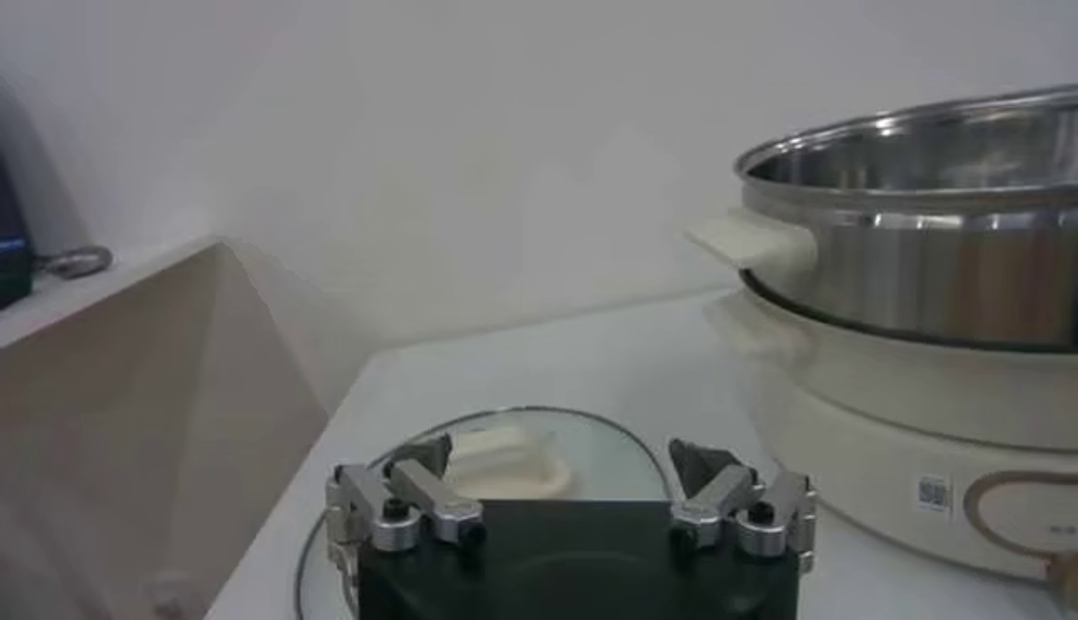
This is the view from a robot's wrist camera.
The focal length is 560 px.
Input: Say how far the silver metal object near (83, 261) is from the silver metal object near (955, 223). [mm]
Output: 744
